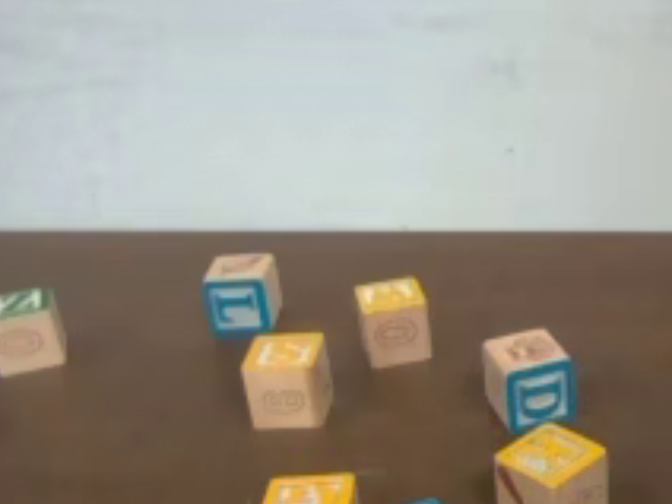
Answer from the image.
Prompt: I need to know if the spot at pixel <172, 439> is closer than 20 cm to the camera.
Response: No.

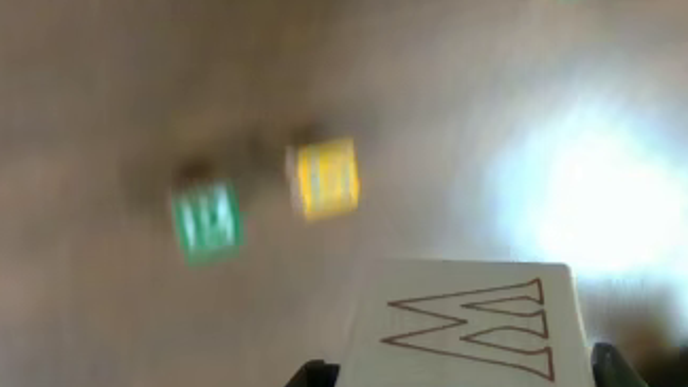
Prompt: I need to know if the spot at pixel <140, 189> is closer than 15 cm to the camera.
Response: No.

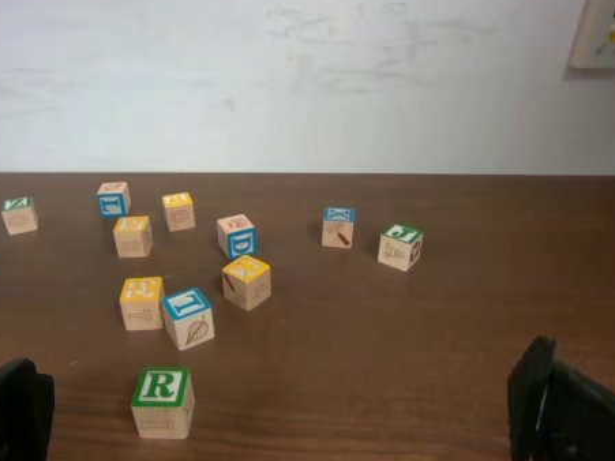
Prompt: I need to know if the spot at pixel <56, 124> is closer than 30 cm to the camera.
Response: No.

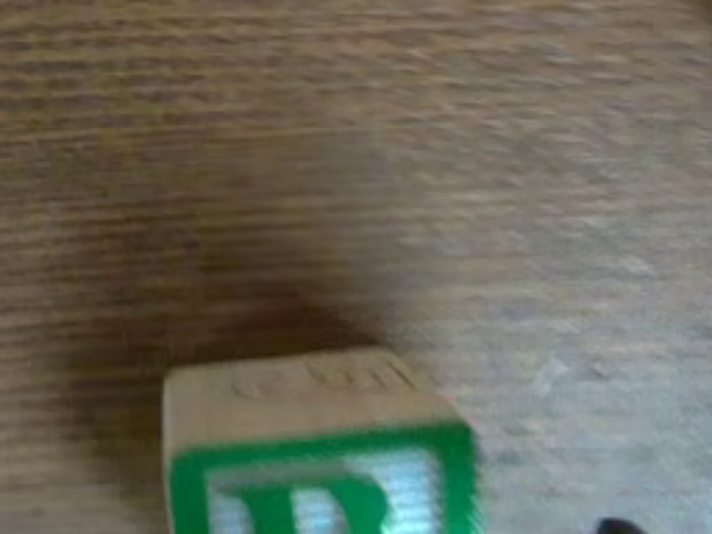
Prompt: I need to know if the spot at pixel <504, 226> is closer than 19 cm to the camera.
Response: Yes.

